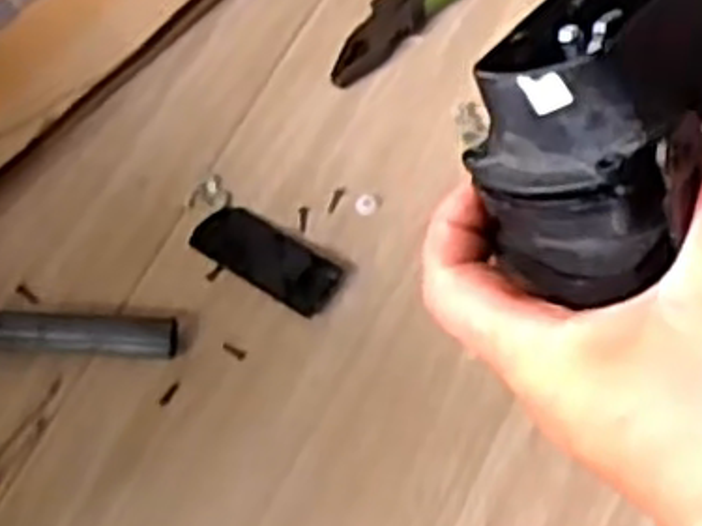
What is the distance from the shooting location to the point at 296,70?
80.7cm

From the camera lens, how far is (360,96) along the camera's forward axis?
801mm

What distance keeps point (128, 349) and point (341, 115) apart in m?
0.208

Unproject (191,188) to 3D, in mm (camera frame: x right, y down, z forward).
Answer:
(-103, -48, 784)

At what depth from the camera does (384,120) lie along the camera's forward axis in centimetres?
79.8

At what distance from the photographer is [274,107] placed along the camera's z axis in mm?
797

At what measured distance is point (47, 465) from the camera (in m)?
0.737

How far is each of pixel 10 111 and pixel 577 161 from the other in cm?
58.0

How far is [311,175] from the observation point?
78.6 centimetres

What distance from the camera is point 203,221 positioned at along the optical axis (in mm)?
772

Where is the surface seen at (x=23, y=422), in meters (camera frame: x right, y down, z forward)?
(-0.200, 0.098, 0.745)

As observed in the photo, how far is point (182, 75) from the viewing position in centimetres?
80.2

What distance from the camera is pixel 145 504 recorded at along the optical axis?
72.5cm

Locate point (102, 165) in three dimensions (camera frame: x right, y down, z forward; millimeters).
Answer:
(-162, -63, 794)

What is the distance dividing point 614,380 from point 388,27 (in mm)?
543

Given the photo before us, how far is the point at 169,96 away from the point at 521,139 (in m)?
0.528

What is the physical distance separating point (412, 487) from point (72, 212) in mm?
285
